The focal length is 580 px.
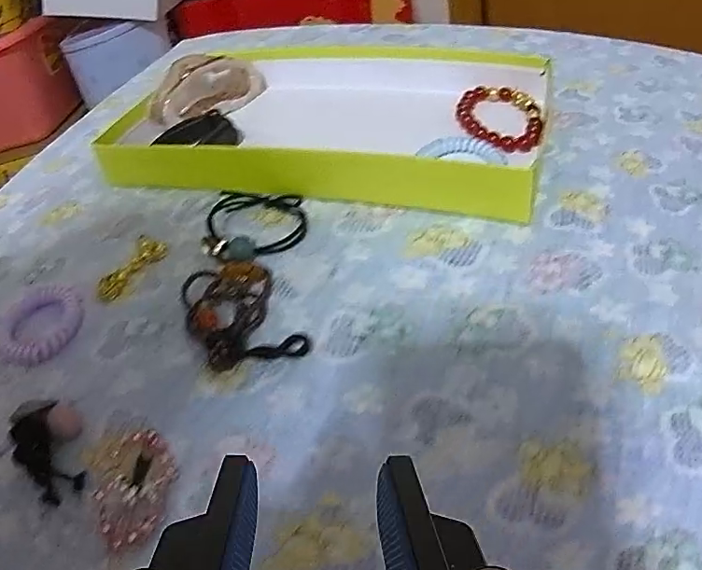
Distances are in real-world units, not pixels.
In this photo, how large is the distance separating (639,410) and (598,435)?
0.021 metres

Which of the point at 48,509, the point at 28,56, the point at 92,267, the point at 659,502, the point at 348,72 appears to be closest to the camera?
the point at 659,502

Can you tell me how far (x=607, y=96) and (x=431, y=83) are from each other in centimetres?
13.1

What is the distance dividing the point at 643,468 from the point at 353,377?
0.381ft

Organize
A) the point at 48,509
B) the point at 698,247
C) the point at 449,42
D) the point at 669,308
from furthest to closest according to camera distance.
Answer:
the point at 449,42 → the point at 698,247 → the point at 669,308 → the point at 48,509

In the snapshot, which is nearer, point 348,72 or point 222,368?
point 222,368

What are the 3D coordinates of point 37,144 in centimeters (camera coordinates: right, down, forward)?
(-55.4, -26.3, 90.0)

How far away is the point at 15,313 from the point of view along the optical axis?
28.2 cm

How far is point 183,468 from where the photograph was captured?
0.654ft

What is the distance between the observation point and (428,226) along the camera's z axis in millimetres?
288

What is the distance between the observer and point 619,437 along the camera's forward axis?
0.187 m

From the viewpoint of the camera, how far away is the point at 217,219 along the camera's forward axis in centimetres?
31.4

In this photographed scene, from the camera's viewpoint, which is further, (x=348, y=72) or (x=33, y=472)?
(x=348, y=72)

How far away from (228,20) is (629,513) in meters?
0.941

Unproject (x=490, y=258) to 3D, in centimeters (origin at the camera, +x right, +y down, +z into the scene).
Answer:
(6.6, -1.3, 26.5)

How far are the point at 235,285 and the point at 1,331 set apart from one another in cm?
14.0

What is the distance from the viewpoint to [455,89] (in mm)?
393

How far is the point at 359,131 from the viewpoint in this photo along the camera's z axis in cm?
36.7

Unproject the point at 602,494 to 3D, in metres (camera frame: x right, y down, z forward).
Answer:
(0.086, 0.069, 0.172)

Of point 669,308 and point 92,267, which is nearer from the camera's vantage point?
point 669,308

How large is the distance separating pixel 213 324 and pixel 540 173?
0.197m

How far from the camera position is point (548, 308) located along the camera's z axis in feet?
0.776

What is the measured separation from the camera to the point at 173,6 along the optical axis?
2.743ft
